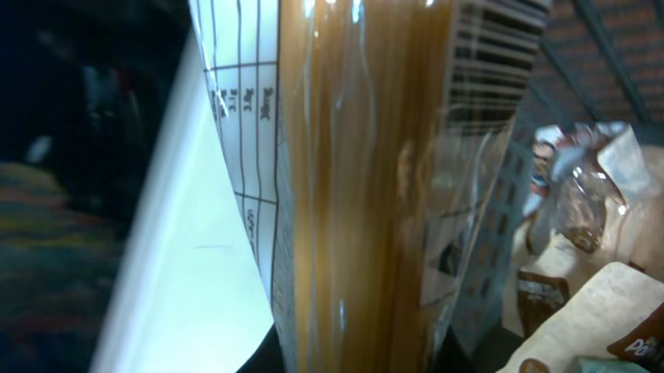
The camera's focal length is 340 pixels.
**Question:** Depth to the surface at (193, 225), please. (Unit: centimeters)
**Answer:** 35.2 centimeters

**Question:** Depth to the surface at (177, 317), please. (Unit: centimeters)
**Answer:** 35.7 centimeters

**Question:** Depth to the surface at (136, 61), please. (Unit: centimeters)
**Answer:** 34.7 centimeters

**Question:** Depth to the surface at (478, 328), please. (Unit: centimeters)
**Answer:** 36.5 centimeters

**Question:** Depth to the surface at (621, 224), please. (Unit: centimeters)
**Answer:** 28.9 centimeters

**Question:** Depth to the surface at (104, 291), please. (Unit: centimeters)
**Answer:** 35.6 centimeters

